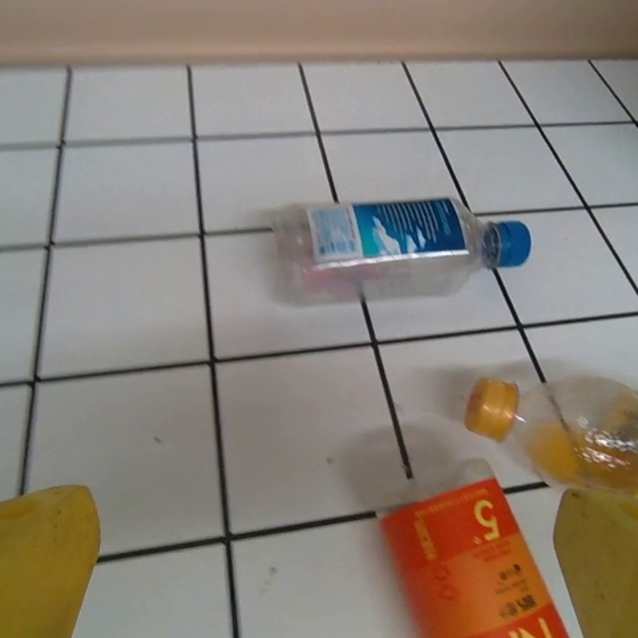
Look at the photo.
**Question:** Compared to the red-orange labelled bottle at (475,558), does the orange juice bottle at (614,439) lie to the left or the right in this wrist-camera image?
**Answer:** right

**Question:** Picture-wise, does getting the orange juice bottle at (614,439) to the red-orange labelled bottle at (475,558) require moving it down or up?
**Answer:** down

